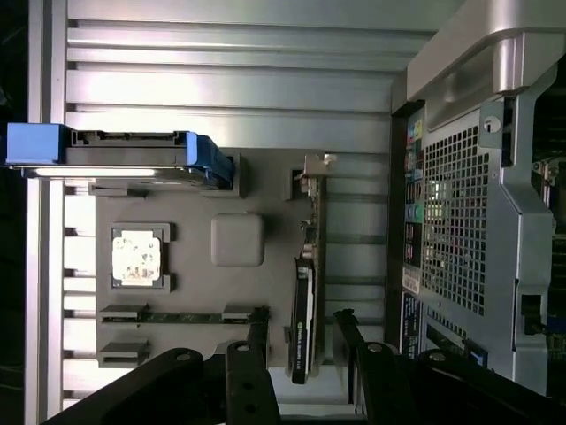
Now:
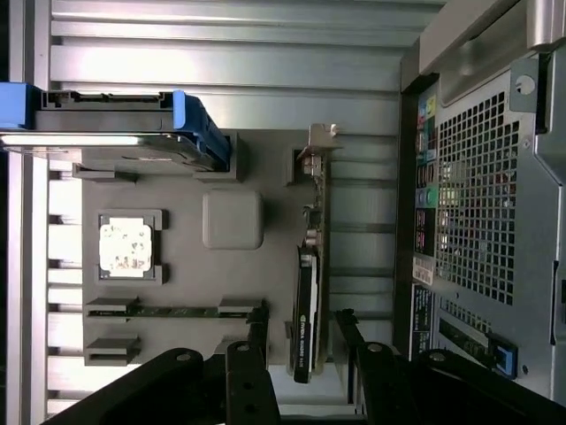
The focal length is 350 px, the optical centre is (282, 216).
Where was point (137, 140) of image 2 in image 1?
[154, 172]
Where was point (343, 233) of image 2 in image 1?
[338, 244]
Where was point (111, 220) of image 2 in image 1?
[123, 232]
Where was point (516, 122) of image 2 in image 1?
[487, 154]
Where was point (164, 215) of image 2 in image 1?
[171, 228]
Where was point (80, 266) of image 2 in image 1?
[93, 275]
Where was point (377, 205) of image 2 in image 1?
[369, 218]
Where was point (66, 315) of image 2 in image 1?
[80, 321]
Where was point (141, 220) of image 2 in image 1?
[150, 232]
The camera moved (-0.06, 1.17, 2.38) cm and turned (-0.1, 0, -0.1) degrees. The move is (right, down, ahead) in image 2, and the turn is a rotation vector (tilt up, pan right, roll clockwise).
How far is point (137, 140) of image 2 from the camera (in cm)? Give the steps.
Same point in image 1: (154, 172)
Lens distortion: small
With the camera's turn undone = (154, 172) rotated by (0.1, 0, 0.1) degrees = (154, 171)
Parallax in y = 171 − 140 = 31 px
Pixels from centre = 171 − 216 = -45 px
Depth = (focal length × move down − pixels from centre × move ahead) / parallax = (350 × 1.17 − (-45) × 2.38) / 31 = (409.5 − (-107.1)) / 31 = 516.6 / 31 = 16.7 cm
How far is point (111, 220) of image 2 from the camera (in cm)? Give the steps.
Same point in image 1: (123, 232)
Lens distortion: small
With the camera's turn undone = (123, 232) rotated by (0.1, 0, 0.1) degrees = (123, 231)
Parallax in x = 123 − 111 = 12 px
Pixels from centre = 123 − 282 = -159 px
Depth = (focal length × move right − pixels from centre × move ahead) / parallax = (350 × (-0.06) − (-159) × 2.38) / 12 = (-21 − (-378.42)) / 12 = 357.42 / 12 = 29.8 cm
